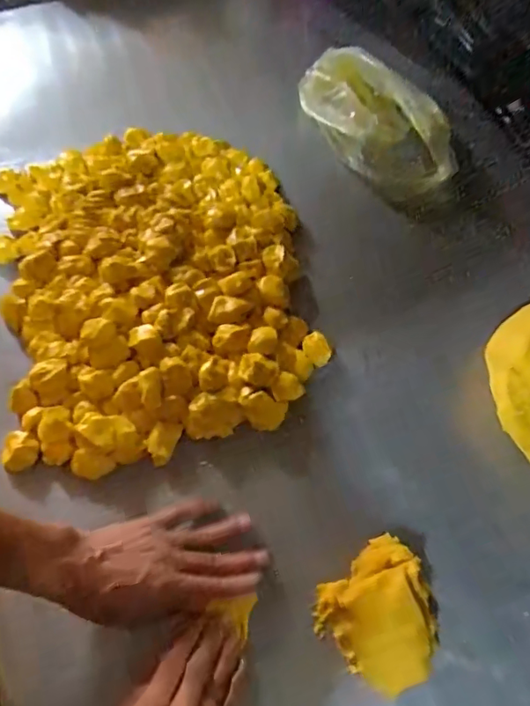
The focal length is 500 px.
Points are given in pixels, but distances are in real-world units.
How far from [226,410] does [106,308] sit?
0.180 meters

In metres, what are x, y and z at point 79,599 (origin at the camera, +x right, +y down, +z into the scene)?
(-0.156, 0.208, 0.425)

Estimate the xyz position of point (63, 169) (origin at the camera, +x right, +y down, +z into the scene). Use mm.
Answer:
(-271, -248, 679)

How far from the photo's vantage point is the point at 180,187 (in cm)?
65.8

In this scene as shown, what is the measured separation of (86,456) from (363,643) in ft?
1.033

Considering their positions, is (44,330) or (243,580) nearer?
(243,580)

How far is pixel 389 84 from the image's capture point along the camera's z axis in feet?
2.462

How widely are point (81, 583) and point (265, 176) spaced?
0.535 m

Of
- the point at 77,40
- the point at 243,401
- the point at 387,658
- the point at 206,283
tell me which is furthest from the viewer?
the point at 77,40

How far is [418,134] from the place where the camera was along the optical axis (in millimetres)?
705

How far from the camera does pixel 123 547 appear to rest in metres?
0.453

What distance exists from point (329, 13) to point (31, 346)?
1.003m

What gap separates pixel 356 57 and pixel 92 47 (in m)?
0.542

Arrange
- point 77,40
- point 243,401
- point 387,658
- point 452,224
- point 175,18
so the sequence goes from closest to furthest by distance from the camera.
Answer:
point 387,658 < point 243,401 < point 452,224 < point 77,40 < point 175,18

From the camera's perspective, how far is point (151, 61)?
1186 mm

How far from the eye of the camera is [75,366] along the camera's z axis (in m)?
0.558

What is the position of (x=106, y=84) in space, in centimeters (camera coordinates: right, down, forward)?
(-33.9, -57.4, 107.4)

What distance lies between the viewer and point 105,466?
52.9 centimetres

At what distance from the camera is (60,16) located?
89.7 cm

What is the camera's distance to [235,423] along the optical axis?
21.57 inches

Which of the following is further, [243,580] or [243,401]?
[243,401]

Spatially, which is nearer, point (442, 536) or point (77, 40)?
point (442, 536)

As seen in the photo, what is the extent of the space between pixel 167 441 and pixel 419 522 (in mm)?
300
